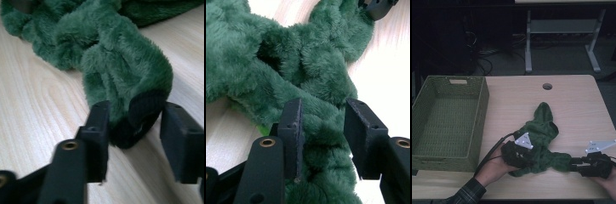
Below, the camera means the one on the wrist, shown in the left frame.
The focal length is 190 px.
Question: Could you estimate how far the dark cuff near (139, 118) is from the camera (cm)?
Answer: About 8.5 centimetres

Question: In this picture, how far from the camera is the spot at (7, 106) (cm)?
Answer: About 17.4 centimetres

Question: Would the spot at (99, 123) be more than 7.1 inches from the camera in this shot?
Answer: No

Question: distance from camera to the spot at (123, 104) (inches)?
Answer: About 3.7 inches

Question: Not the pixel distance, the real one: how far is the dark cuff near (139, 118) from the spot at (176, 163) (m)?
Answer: About 0.025 metres

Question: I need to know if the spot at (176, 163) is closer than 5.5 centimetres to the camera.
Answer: No

